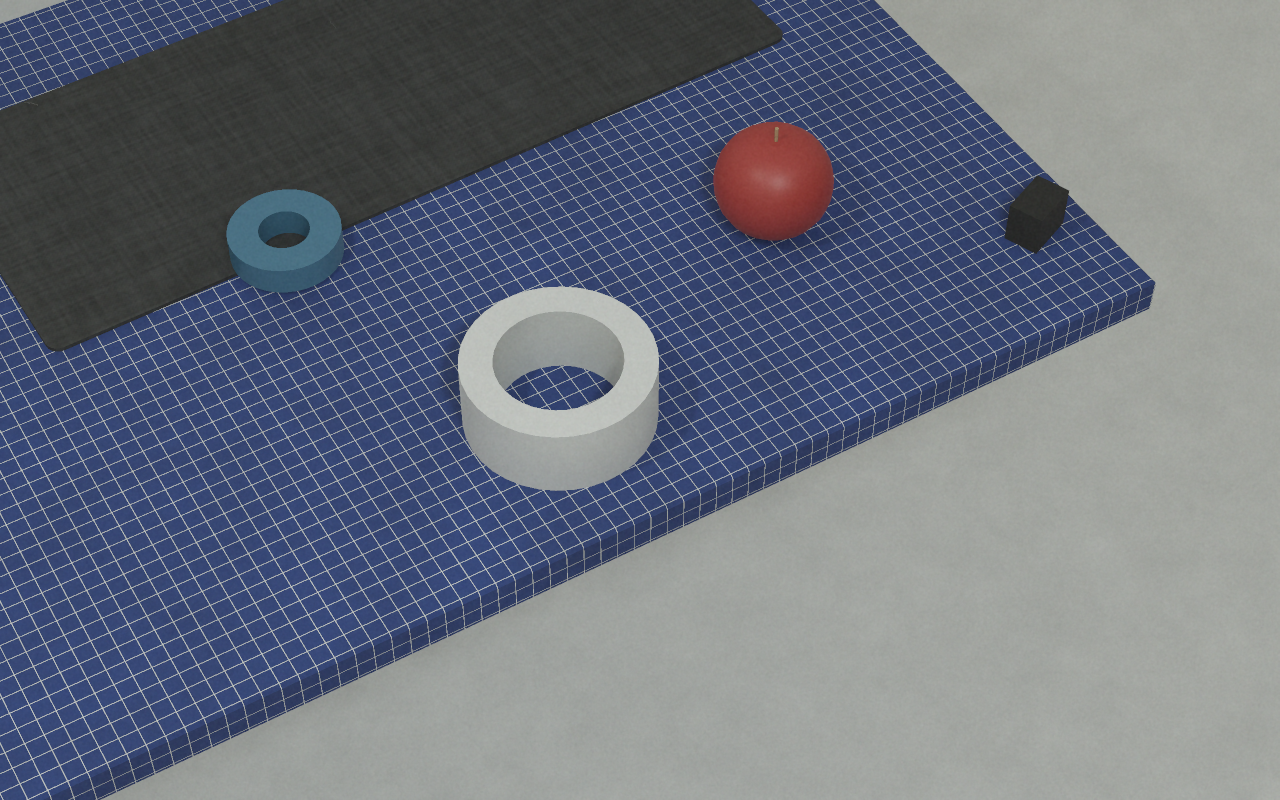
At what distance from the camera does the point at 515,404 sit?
4.496 ft

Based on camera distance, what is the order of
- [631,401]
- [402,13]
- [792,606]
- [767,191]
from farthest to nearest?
[792,606] → [402,13] → [767,191] → [631,401]

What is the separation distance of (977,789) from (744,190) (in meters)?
0.839

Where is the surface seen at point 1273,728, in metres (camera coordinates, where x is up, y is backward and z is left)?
(-0.295, -2.173, -0.569)

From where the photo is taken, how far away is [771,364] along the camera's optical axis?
145.5 centimetres

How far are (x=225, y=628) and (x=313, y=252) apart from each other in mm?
268

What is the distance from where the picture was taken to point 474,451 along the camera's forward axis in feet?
4.619

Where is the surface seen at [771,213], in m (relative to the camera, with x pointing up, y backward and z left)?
(0.114, -1.478, -0.080)

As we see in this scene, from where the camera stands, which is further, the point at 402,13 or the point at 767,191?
the point at 402,13

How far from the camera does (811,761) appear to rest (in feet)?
7.051

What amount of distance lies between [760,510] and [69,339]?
99.5 centimetres

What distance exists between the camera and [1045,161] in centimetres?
264.8

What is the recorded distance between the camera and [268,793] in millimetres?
2127

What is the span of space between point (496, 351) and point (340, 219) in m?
0.166

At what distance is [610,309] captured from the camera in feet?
4.653

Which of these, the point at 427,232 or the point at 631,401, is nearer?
the point at 631,401

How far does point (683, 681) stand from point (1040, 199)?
2.700 feet

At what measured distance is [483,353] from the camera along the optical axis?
1.395 m

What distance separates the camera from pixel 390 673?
220.9 cm

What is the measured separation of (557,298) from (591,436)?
10.5 centimetres

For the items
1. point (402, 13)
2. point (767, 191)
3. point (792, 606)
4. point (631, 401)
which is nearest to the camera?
point (631, 401)

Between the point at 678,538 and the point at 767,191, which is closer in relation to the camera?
the point at 767,191

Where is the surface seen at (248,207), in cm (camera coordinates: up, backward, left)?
(12.0, -150.9, 24.4)
